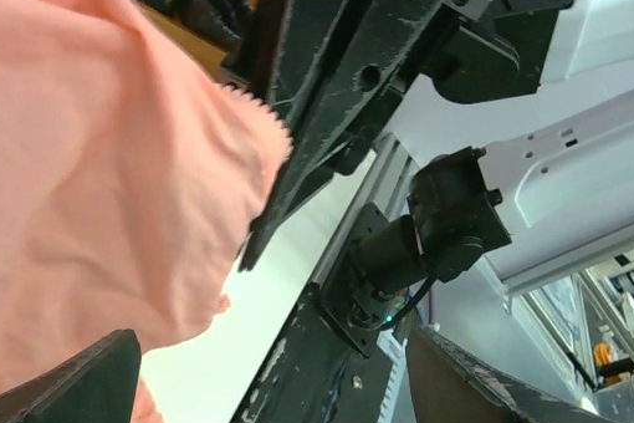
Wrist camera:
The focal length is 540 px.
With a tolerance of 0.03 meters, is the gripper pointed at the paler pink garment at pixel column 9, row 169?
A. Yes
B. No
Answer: B
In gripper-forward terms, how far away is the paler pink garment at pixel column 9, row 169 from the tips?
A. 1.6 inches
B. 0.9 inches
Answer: A
